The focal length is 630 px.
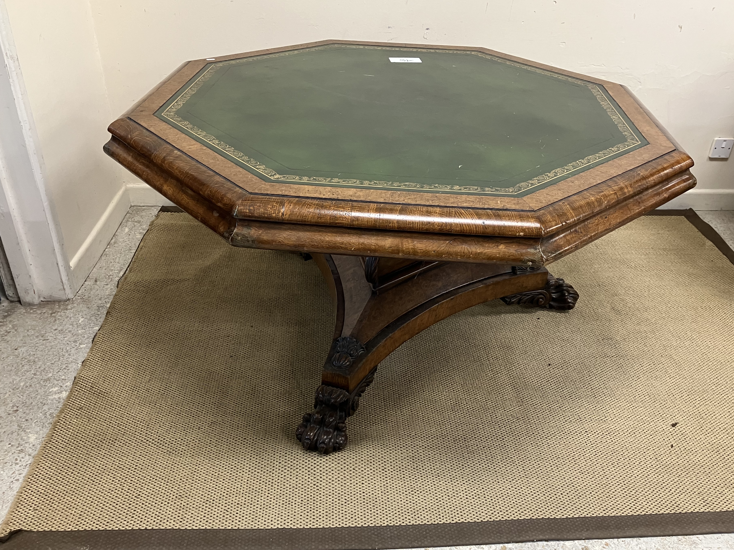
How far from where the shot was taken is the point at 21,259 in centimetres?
215

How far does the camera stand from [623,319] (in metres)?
2.23

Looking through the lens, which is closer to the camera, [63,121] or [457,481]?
[457,481]

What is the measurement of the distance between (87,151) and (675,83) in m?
2.44

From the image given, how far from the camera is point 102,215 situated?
258 cm

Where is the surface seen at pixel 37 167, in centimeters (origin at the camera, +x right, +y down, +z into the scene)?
(-106, -34, 204)

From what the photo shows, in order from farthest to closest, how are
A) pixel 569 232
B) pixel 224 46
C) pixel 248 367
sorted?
pixel 224 46, pixel 248 367, pixel 569 232

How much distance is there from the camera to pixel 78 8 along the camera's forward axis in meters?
2.36

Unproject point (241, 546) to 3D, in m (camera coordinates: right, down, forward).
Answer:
(-0.28, 0.62, 1.43)

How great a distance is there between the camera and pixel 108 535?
144cm

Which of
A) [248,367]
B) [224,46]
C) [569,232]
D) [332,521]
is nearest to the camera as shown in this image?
[569,232]

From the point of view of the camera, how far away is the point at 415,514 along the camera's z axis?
4.98ft

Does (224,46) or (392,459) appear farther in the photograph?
(224,46)

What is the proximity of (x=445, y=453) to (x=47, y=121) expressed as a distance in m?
1.68

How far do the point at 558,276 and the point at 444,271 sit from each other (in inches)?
33.0

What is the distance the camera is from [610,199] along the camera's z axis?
131 cm

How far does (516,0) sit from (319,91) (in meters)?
1.19

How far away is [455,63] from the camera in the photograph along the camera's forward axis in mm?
2083

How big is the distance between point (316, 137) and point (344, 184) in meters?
0.26

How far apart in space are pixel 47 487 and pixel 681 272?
7.61 ft

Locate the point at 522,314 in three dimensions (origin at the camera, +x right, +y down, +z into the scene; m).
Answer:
(0.56, 0.14, 2.26)

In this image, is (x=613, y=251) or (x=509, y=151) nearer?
(x=509, y=151)

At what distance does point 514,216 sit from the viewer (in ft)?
3.91
